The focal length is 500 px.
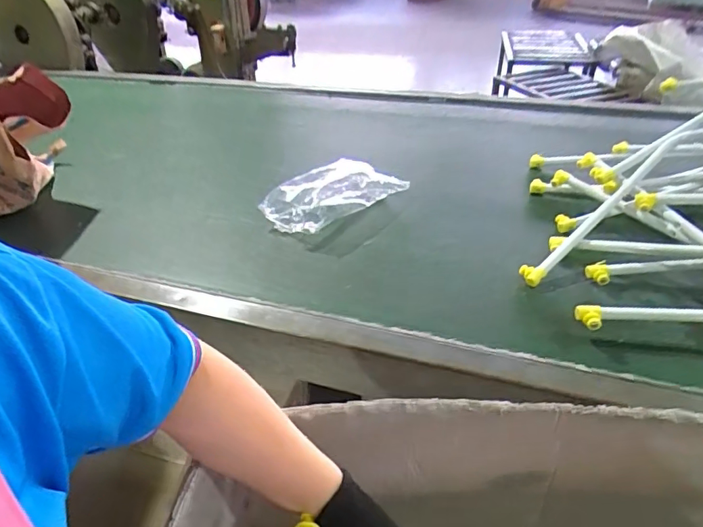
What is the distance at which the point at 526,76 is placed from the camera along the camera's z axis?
2151 mm

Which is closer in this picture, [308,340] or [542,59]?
[308,340]

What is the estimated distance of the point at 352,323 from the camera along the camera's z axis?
74.7 centimetres

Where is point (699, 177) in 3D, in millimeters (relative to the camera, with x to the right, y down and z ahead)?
(635, -157, 936)

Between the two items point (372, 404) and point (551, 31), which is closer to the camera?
point (372, 404)

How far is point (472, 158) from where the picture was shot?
1.215 metres

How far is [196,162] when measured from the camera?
1.212m

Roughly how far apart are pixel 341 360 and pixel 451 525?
252mm

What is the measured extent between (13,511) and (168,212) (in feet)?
3.117

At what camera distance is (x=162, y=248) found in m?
0.988

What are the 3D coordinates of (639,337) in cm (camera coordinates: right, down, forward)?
(39.9, 10.3, 71.0)

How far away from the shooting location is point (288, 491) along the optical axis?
412mm

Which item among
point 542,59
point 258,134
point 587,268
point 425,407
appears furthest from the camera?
point 542,59

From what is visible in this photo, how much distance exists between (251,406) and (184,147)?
1042 millimetres

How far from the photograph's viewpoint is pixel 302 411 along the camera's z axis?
0.482 m

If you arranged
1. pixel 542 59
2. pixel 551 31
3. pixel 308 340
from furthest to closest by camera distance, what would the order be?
pixel 551 31, pixel 542 59, pixel 308 340

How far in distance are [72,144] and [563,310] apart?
3.943 feet

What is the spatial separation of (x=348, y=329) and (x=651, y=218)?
54.5cm

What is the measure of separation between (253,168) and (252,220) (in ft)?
0.901

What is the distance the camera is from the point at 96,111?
4.298ft

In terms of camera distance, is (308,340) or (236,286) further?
(236,286)

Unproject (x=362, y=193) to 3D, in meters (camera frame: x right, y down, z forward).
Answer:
(0.021, -0.149, 1.052)

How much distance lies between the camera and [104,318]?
0.953 feet
